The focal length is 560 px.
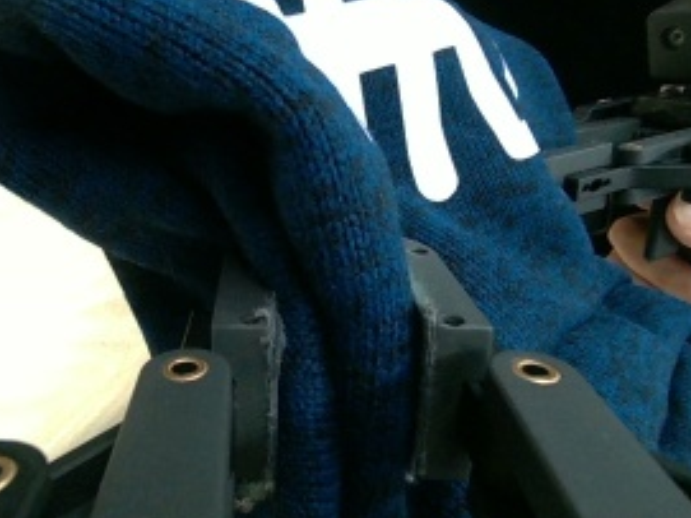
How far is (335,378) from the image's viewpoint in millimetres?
83

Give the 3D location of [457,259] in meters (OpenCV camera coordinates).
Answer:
(0.025, 0.000, 0.132)

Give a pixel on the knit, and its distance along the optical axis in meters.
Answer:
[299,197], 0.076 meters

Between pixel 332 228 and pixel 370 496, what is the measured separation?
40 mm

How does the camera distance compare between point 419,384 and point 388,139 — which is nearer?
point 419,384

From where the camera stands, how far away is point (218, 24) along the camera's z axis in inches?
2.66

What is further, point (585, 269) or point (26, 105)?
point (585, 269)

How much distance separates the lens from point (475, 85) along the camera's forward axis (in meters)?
0.164

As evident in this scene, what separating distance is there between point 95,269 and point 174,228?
0.572ft

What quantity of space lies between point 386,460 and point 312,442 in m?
0.011

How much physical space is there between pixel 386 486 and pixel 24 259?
20.0cm

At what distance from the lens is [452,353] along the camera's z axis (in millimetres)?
75

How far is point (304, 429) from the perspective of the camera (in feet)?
0.269

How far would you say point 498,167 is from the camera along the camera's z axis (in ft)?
0.515

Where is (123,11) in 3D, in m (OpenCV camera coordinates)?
(-0.028, -0.031, 0.066)

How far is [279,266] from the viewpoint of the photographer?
8.3 centimetres

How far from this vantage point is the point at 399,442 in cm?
8.3

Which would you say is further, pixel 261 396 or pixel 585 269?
pixel 585 269
